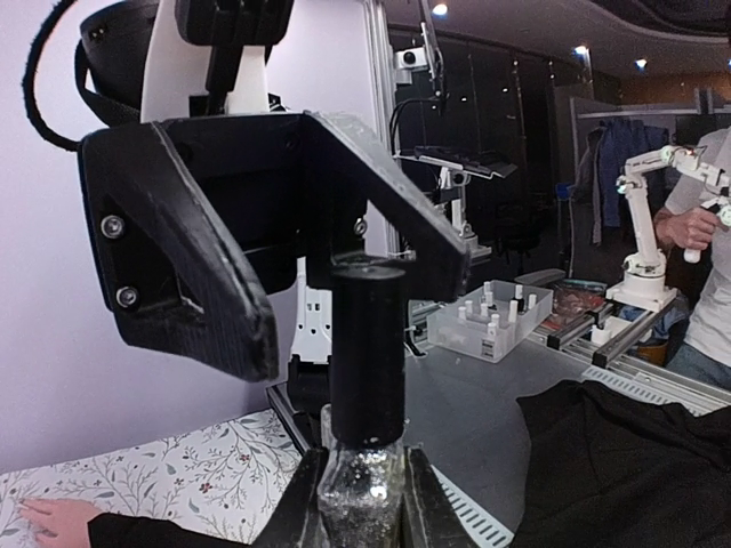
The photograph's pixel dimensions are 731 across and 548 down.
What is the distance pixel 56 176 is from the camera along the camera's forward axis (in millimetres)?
454

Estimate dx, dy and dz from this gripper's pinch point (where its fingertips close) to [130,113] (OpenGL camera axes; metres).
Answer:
(-0.109, 0.125, -0.057)

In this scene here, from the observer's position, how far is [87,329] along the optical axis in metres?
0.512

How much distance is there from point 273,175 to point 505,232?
3823 mm

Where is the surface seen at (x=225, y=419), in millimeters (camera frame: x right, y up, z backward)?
(-251, -278, -653)

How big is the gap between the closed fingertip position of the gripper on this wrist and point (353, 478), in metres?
0.029

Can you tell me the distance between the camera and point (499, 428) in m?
0.501

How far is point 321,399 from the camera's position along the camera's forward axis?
43.9 cm

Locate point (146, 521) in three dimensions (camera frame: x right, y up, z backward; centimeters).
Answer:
(-23.7, -27.9, -32.2)

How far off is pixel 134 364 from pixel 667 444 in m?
0.804

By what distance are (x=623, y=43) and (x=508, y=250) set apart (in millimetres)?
2825

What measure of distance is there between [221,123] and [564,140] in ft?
15.433

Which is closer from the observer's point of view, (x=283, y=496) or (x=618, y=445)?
(x=283, y=496)

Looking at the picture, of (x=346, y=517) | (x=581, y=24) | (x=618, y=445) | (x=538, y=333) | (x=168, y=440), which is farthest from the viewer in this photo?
(x=581, y=24)

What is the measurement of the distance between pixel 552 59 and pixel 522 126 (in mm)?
1044

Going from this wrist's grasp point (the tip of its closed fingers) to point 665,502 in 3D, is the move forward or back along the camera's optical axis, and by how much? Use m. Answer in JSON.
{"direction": "forward", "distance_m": 0.178}

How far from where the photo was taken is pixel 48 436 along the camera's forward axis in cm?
48.7

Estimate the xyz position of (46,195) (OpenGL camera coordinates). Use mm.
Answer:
(-479, 111, -450)

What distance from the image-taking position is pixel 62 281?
1.583 ft

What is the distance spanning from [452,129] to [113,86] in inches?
146.35

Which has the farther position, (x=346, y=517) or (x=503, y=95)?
(x=503, y=95)

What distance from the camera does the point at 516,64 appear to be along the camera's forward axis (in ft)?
12.092

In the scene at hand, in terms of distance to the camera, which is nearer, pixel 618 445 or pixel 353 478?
pixel 353 478

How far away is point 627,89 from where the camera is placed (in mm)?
3726

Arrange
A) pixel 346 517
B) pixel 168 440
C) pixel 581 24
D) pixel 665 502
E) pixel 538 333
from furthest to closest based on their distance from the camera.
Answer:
pixel 581 24 → pixel 538 333 → pixel 168 440 → pixel 665 502 → pixel 346 517

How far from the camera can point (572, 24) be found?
3.140m

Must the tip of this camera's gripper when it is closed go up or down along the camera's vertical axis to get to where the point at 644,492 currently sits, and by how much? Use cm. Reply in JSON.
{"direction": "down", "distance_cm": 19.3}
